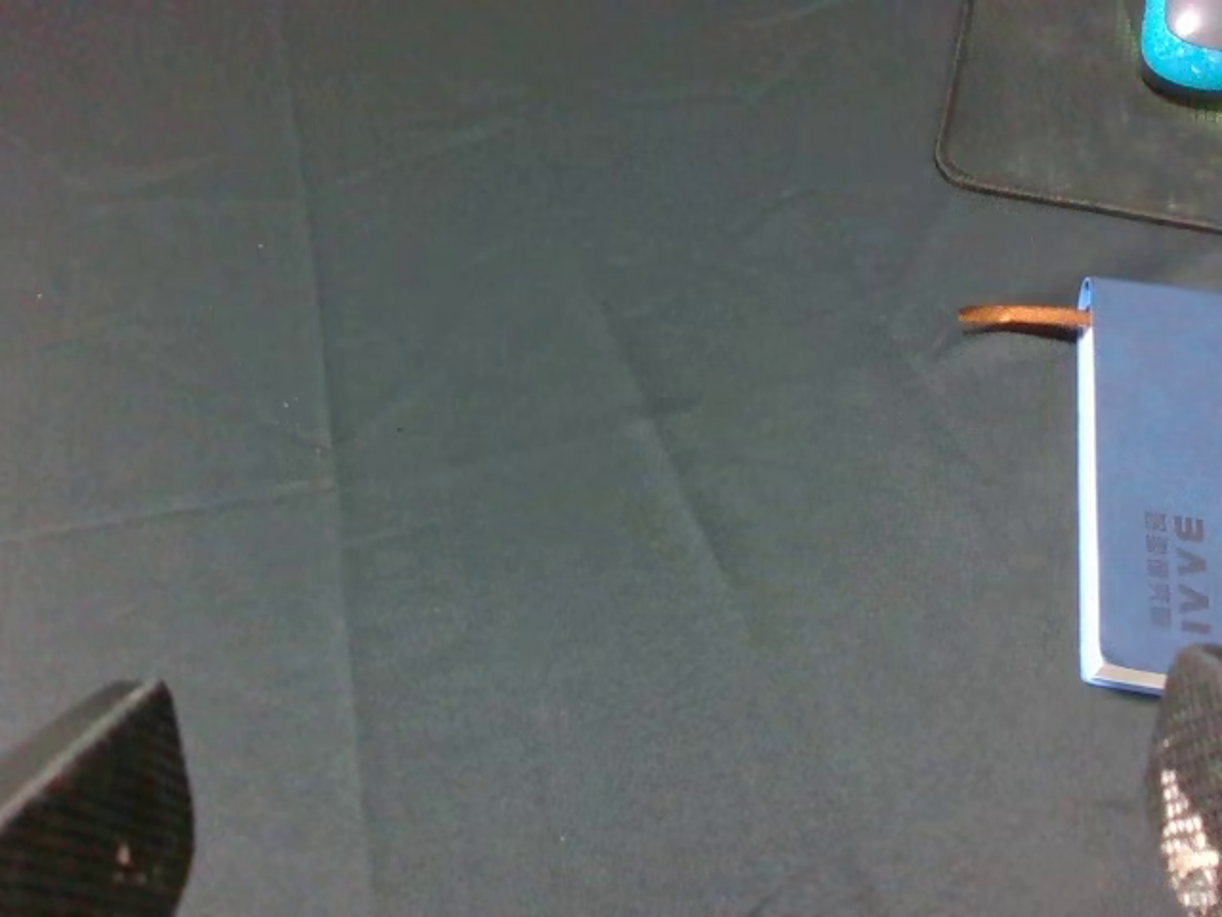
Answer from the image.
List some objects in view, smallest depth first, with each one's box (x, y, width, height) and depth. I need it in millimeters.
- blue notebook: [962, 277, 260, 416]; 412 mm
- black mouse pad: [936, 0, 286, 231]; 500 mm

